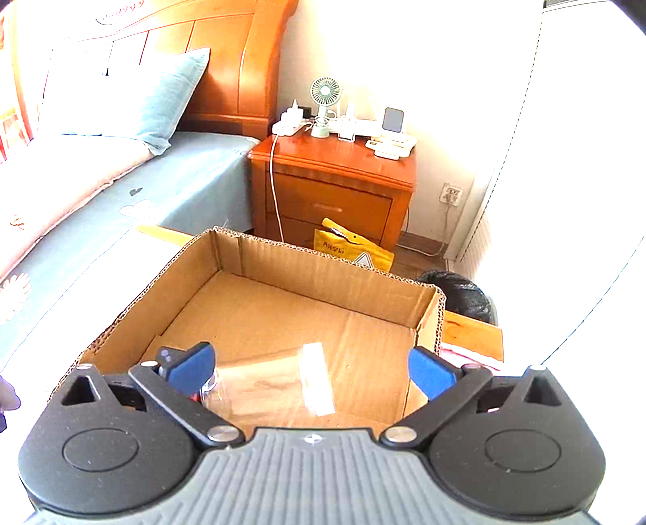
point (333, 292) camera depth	0.313 metres
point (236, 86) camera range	0.857 metres
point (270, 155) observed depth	0.796 metres
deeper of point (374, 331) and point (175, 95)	point (175, 95)
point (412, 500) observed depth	0.037 metres
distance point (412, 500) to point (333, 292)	0.277 metres
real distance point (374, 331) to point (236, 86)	0.957 metres
